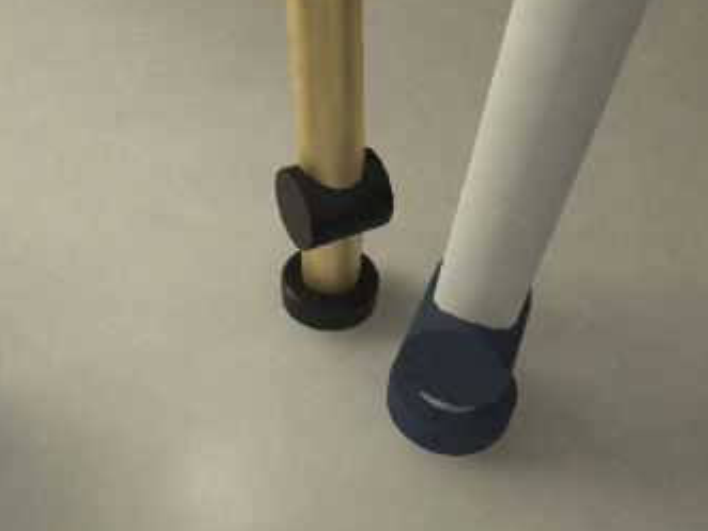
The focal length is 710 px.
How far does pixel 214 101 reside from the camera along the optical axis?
0.986 metres

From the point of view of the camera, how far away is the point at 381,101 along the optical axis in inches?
39.68

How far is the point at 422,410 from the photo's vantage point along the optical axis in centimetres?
59.5

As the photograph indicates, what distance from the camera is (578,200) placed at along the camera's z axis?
871mm

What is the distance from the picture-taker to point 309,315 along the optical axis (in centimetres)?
68.4

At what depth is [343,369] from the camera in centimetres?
66.6
